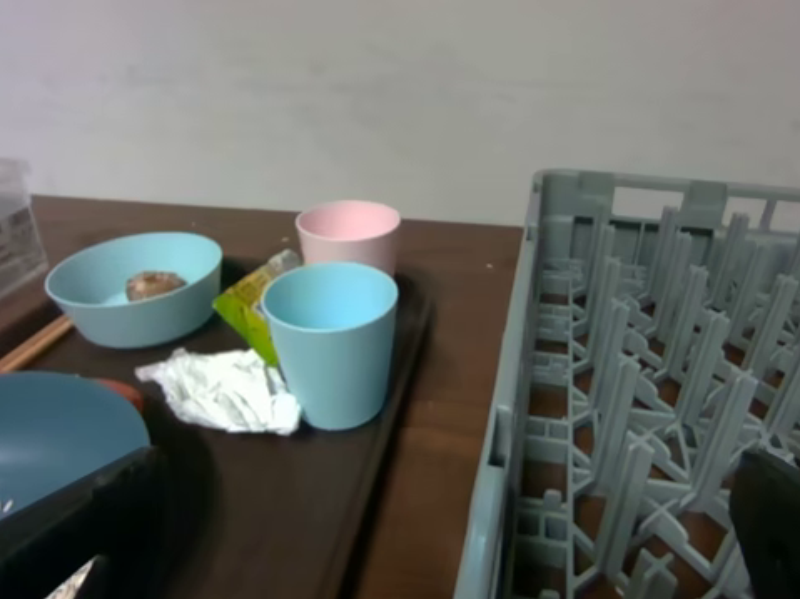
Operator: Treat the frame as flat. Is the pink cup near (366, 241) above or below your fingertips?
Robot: above
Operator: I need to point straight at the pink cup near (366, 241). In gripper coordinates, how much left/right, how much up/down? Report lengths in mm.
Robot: 66 left and 49 down
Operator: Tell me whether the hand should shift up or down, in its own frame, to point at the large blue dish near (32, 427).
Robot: down
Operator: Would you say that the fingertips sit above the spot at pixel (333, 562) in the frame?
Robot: yes
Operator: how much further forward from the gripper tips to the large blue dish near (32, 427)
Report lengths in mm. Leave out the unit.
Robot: 159
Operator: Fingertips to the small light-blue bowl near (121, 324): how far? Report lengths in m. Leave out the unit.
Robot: 0.360
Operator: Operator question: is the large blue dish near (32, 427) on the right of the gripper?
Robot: no
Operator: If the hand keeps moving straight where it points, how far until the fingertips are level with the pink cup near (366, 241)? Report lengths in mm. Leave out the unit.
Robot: 285
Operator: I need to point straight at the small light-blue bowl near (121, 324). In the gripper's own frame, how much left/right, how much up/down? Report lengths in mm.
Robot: 234 left and 99 down
